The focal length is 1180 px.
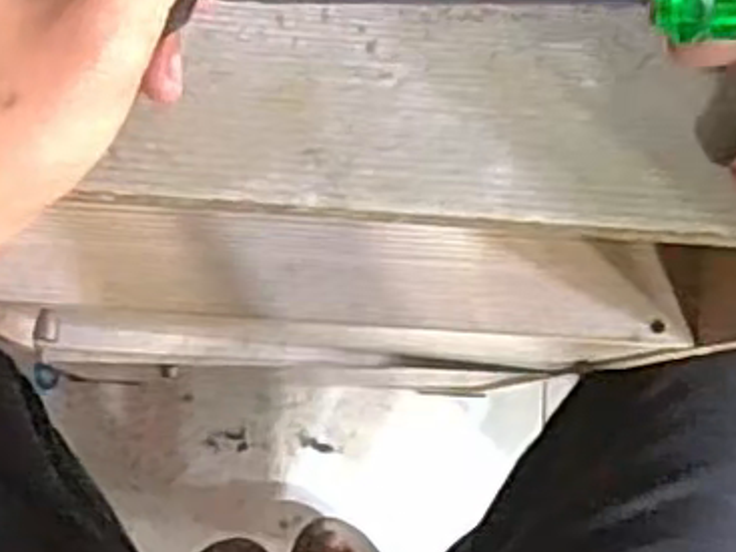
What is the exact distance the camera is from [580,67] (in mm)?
308

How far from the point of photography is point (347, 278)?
570 millimetres

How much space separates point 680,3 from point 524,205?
0.226ft

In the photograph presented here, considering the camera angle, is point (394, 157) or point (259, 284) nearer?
point (394, 157)

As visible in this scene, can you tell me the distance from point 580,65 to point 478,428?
92.8 cm

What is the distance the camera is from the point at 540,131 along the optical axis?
305 mm

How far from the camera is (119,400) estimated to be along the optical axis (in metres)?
1.135

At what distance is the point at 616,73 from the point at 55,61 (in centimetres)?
14.8

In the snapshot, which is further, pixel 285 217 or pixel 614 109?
pixel 285 217

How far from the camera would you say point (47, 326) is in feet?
2.261

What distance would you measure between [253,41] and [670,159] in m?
0.111

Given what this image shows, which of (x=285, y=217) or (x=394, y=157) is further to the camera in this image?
(x=285, y=217)

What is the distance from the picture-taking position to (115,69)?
239 mm

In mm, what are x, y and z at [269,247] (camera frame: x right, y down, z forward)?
(-47, -13, 566)

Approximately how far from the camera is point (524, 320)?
1.903ft

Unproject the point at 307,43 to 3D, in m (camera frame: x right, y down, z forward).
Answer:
(-0.015, -0.059, 0.302)

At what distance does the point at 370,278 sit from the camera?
0.571 m

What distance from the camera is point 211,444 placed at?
1.141 meters

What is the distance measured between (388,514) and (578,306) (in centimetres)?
62.4

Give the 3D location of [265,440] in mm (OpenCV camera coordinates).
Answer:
(-100, 162, 1146)

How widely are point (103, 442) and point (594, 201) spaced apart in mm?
898
